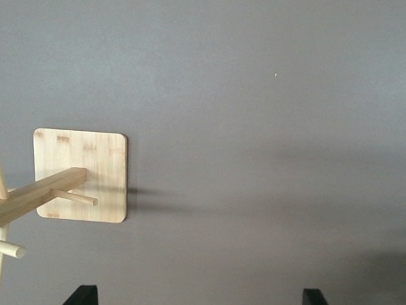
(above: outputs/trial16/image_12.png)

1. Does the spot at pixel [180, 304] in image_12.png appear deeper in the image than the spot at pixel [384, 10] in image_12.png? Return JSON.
{"result": true}
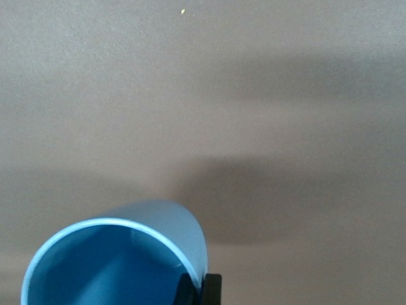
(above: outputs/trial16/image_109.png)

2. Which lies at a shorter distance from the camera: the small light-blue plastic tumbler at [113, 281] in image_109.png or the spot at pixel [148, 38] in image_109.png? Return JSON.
{"result": "small light-blue plastic tumbler at [113, 281] in image_109.png"}
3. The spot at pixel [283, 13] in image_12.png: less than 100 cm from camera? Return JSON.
{"result": true}
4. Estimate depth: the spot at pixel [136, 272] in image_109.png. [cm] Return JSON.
{"result_cm": 22}
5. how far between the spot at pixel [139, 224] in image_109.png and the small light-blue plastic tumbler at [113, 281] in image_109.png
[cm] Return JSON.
{"result_cm": 8}
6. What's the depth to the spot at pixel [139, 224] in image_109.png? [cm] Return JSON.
{"result_cm": 15}
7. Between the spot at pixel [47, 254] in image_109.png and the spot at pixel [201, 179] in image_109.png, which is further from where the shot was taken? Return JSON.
{"result": "spot at pixel [201, 179] in image_109.png"}
